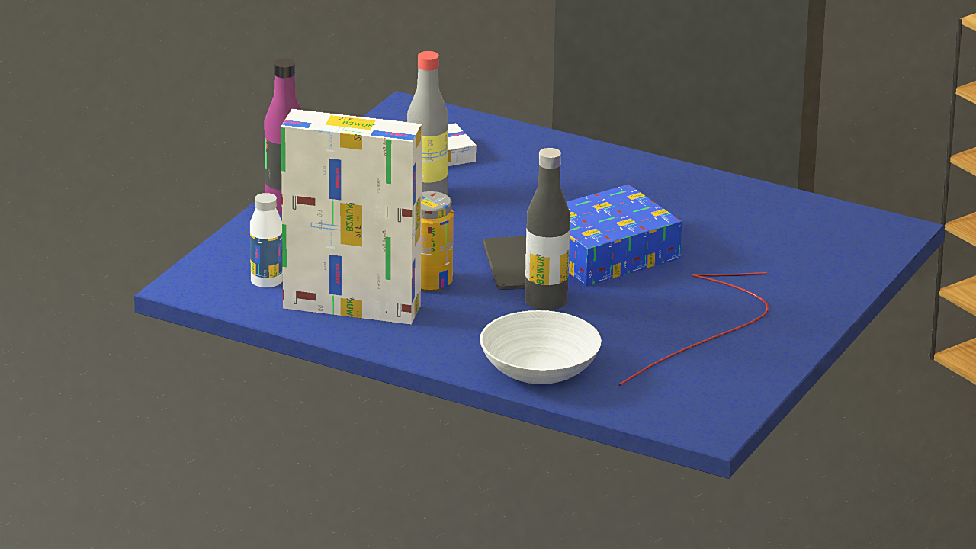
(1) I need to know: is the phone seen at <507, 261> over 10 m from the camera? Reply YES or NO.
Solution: NO
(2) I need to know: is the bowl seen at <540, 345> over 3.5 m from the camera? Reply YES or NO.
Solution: YES
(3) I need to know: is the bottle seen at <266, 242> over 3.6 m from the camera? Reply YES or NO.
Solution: YES
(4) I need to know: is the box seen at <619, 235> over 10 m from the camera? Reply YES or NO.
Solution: NO
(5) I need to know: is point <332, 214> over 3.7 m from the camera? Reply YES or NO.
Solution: YES
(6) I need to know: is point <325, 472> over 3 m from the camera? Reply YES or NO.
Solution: YES
